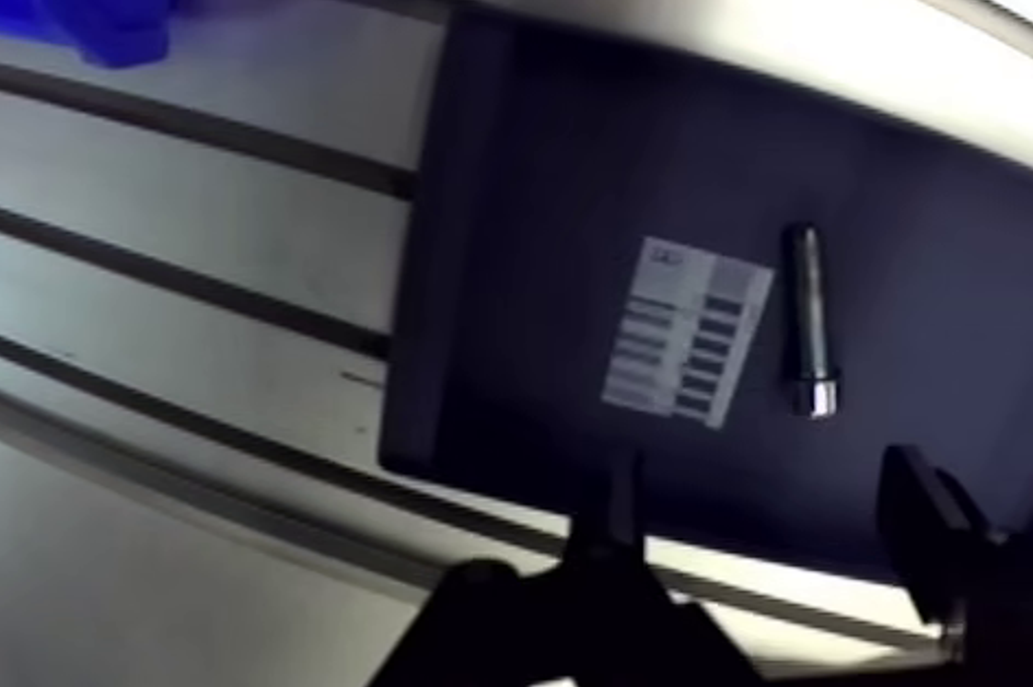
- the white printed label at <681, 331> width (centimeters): 3.6
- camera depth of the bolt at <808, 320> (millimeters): 217
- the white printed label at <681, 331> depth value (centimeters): 23.0
